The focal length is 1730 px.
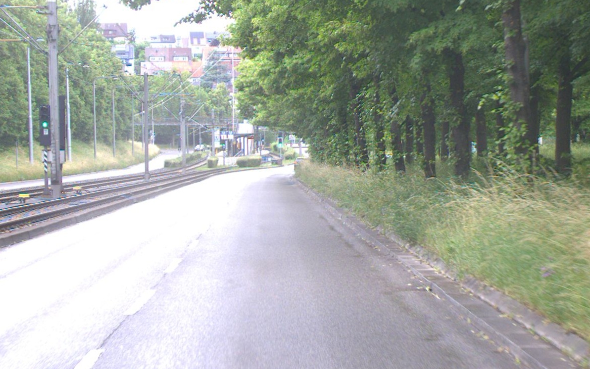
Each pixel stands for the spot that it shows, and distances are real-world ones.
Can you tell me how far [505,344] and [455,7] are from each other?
16.7 metres

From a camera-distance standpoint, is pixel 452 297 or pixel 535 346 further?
pixel 452 297

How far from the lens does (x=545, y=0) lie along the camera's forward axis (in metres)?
29.4

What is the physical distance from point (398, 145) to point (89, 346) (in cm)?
3879

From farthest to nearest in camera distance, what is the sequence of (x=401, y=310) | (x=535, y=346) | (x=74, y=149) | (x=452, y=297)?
(x=74, y=149), (x=452, y=297), (x=401, y=310), (x=535, y=346)

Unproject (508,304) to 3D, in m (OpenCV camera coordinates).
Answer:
(2.02, 1.13, 16.38)

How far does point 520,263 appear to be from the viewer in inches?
632

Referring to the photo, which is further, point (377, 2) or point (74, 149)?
point (74, 149)

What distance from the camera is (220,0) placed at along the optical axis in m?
30.9

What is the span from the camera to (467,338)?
14503 mm

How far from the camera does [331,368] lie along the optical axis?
1231 centimetres

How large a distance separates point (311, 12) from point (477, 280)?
13492 millimetres

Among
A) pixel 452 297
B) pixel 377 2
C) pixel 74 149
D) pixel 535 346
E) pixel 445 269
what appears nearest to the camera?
pixel 535 346

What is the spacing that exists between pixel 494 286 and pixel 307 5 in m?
18.5

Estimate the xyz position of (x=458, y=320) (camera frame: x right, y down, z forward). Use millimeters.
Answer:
(1517, 1250, 16024)

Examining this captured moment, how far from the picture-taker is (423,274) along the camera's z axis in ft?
71.7

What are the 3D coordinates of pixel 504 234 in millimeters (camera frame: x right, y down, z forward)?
(2152, 505, 17751)

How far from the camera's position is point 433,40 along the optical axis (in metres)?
29.0

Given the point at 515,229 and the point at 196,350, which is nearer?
the point at 196,350

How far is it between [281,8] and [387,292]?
17154mm

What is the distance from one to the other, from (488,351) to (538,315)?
1.54 m

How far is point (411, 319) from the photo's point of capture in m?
16.2

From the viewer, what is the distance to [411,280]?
835 inches
